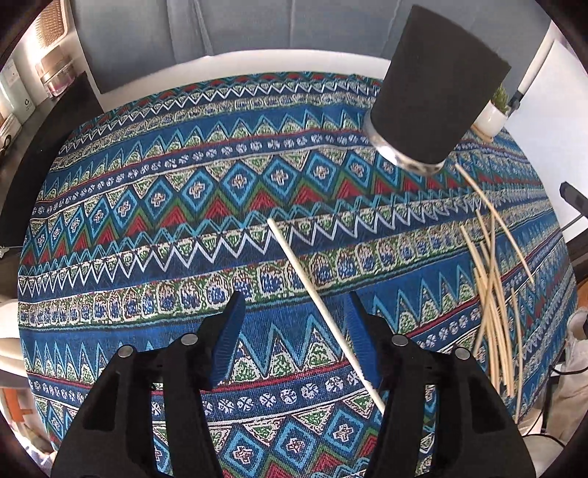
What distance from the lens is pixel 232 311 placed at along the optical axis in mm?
98

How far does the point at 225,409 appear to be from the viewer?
4.52 inches

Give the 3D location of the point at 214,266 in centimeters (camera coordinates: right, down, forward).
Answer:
(-5.6, 1.9, 15.4)

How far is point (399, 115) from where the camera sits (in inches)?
7.06

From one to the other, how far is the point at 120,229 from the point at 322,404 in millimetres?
211

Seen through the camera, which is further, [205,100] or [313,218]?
[205,100]

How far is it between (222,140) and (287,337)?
0.617ft

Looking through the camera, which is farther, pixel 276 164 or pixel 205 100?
pixel 205 100

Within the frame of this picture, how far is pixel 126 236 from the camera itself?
0.154m

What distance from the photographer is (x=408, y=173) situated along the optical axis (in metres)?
0.211

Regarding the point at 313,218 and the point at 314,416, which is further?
the point at 313,218

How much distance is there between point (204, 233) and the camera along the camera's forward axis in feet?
0.532

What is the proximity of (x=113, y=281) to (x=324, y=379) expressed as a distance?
0.176 m

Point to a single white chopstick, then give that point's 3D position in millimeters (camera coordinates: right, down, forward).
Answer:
(323,309), at (21, 47, 148)

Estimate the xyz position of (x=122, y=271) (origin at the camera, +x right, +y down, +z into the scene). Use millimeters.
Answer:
(-137, 26, 142)

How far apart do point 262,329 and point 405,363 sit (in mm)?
99

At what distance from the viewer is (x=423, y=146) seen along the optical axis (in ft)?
0.615

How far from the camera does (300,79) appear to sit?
0.264 m
